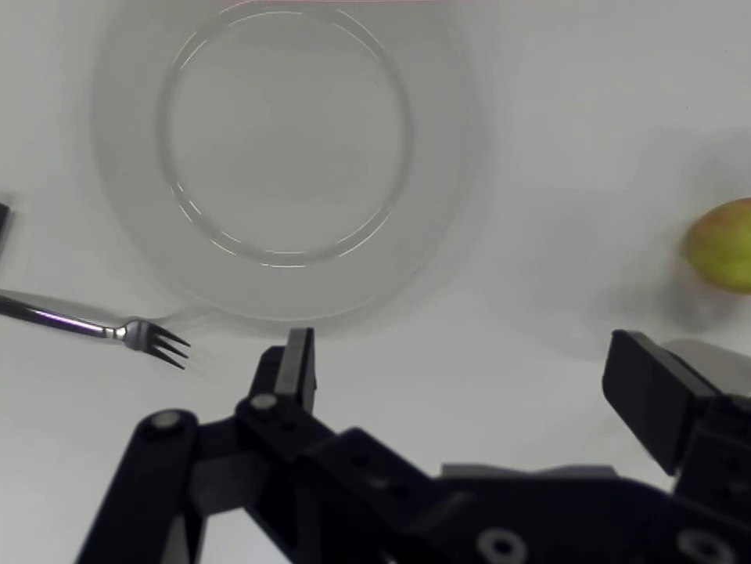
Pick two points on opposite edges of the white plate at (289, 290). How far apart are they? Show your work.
Real size ≈ 25.9 cm
Opposite edges: (97, 162), (476, 162)
Size in the image = 476 - 97 = 379 px
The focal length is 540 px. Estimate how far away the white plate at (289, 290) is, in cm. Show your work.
Depth = focal length * real size / size in the image = 540 * 25.9 / 379 = 36.9 cm
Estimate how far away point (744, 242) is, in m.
0.356
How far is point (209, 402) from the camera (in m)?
0.427
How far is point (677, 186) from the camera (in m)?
0.400
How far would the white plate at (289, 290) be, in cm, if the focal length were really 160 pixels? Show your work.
Depth = focal length * real size / size in the image = 160 * 25.9 / 379 = 10.9 cm
